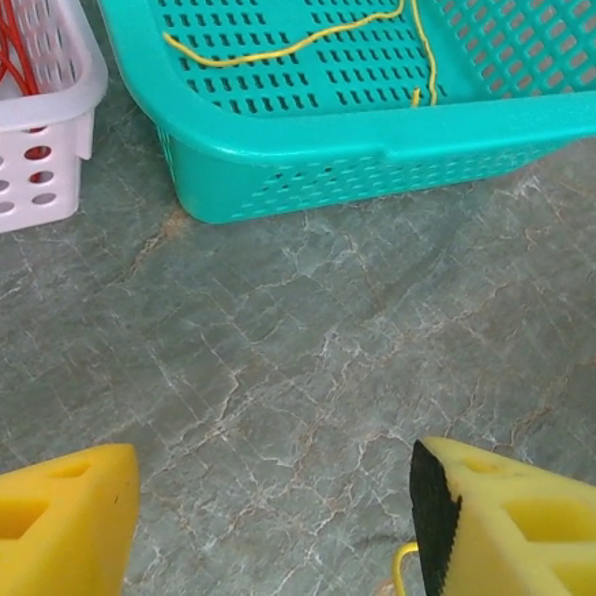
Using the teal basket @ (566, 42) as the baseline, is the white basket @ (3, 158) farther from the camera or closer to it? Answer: closer
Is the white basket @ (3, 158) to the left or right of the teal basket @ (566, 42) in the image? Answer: left
